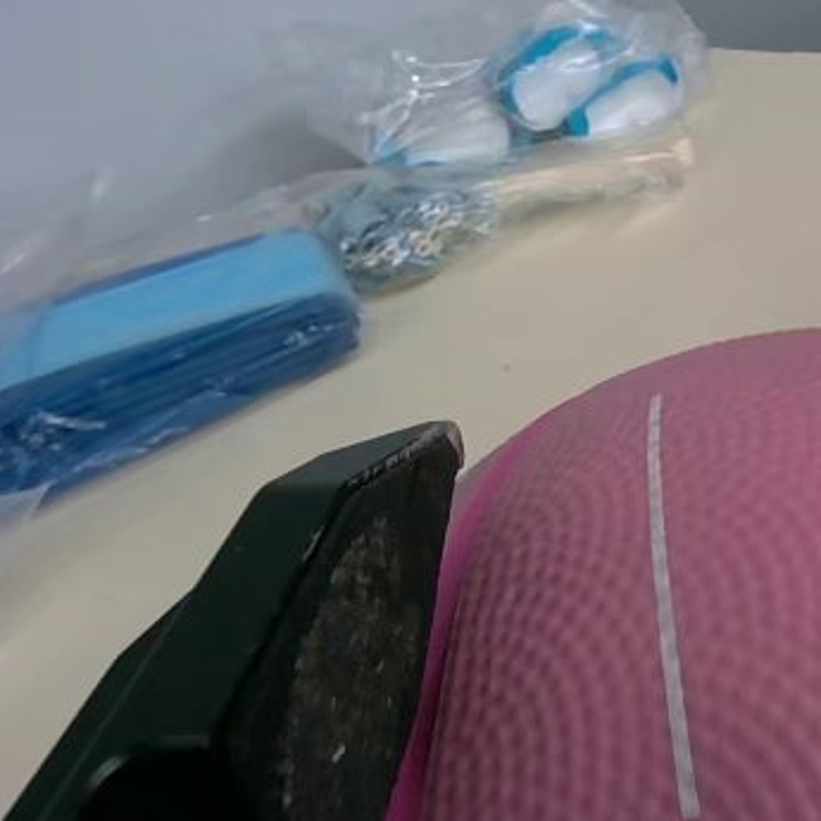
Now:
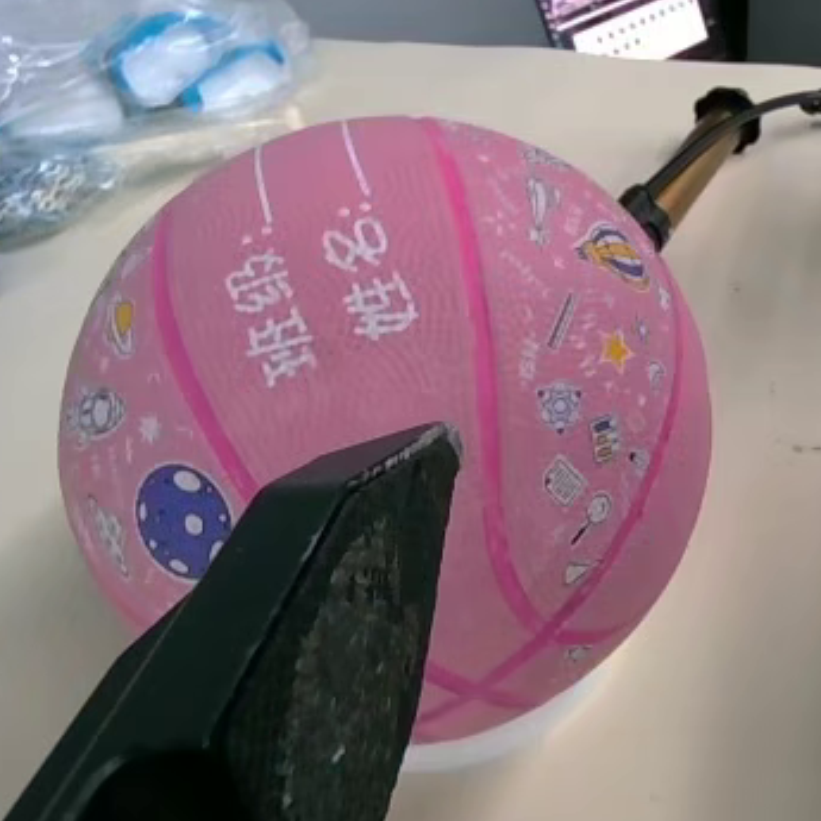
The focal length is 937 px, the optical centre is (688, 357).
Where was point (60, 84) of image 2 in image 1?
[455, 105]
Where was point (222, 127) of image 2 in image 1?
[607, 160]
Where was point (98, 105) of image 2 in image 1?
[488, 129]
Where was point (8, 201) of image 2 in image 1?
[387, 243]
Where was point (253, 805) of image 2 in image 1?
on the gripper
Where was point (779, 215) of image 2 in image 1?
out of view
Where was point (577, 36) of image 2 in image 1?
out of view
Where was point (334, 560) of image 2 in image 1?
on the gripper
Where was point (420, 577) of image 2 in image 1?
on the gripper
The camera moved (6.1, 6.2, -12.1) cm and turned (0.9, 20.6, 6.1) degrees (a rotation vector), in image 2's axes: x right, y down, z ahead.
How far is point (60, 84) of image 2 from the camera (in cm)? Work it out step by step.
In image 1: (455, 105)
Lens distortion: too large to triangulate
Depth: about 61.6 cm
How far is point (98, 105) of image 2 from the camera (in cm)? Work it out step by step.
In image 1: (488, 129)
Lens distortion: too large to triangulate
Depth: about 62.1 cm
